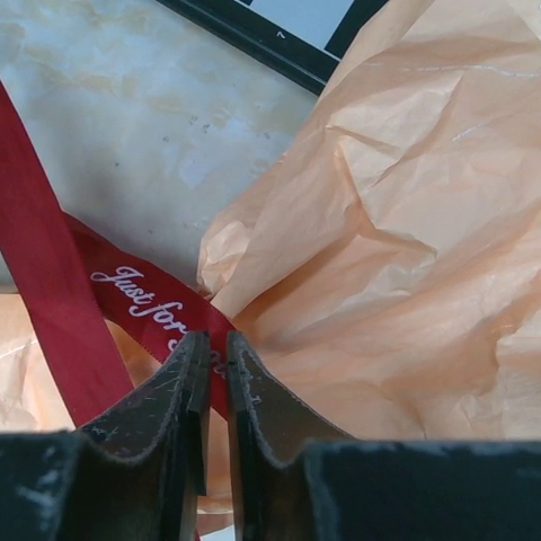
How far would my fingertips travel in a straight line to get to the paper @ 435,273? A rough figure will do. 7 cm.
